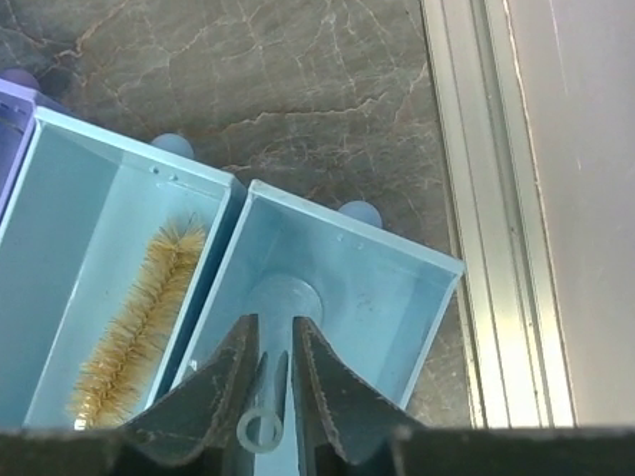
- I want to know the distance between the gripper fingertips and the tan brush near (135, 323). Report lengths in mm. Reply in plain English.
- Distance from the fingertips to the tan brush near (135, 323): 101 mm.
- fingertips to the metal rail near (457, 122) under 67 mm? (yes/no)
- No.
